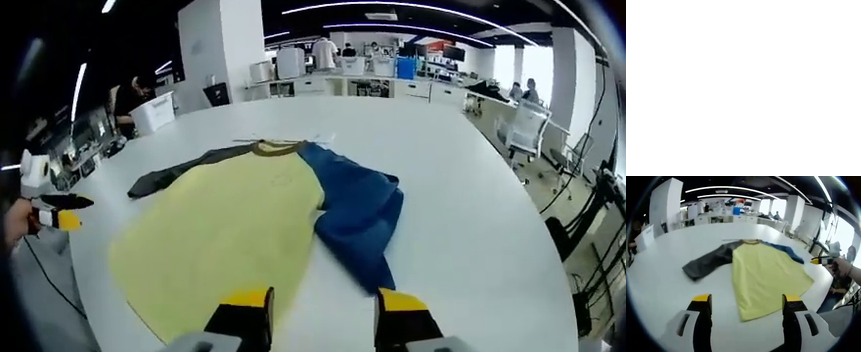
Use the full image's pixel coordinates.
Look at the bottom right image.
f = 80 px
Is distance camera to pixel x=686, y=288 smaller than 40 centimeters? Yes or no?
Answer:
yes
